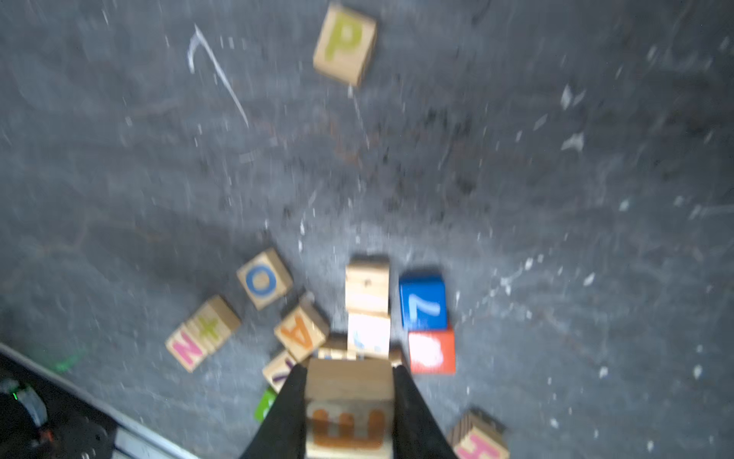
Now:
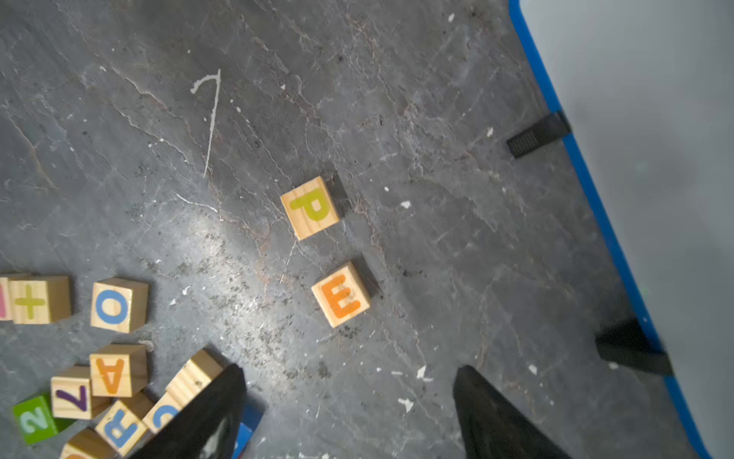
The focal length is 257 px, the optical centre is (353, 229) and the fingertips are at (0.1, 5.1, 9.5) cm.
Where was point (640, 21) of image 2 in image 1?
out of view
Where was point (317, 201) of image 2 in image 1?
[344, 28]
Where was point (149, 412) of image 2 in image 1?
[348, 340]
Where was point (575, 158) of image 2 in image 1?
out of view
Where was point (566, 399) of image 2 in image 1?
out of view
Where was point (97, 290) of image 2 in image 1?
[242, 277]
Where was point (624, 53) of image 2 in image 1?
out of view
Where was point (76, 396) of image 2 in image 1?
[287, 370]
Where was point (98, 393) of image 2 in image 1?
[300, 355]
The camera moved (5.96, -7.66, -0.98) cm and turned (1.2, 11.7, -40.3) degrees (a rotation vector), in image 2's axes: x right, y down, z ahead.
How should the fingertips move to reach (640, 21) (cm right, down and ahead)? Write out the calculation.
In image 1: out of view, so can't triangulate
Depth by eye ~ 10.8 cm
Right of the camera ~ 12.1 cm
Down from the camera ~ -8.2 cm
From the fingertips = (right, down, depth) - fingertips = (12.1, -8.2, 10.8) - (0.1, 5.1, 9.5) = (12.0, -13.3, 1.3) cm
Between the fingers? no
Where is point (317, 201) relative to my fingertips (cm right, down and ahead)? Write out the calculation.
In image 1: (344, 28)
Lens distortion: small
Corrected for the turn = (344, 28) rotated by (-1.2, -11.7, 40.3) degrees = (422, 64)
Disparity in y = 64 - 201 = -137 px
Pixels from centre = 64 - 229 = -165 px
Depth = (focal length * move down - pixels from centre * move ahead) / disparity = (257 * (-7.66) - (-165) * (-0.98)) / (-137) = (-1968.62 - 161.7) / (-137) = -2130.32 / (-137) = 15.5 cm
Right of the camera = (x - centre x) * depth / focal length = (317 - 353) * 15.5 / 257 = -2.2 cm
Down from the camera = (y - centre y) * depth / focal length = (201 - 229) * 15.5 / 257 = -1.7 cm
From the fingertips = (right, down, depth) - fingertips = (-2.2, -1.7, 15.5) - (0.1, 5.1, 9.5) = (-2.3, -6.8, 6.0) cm
Between the fingers? no
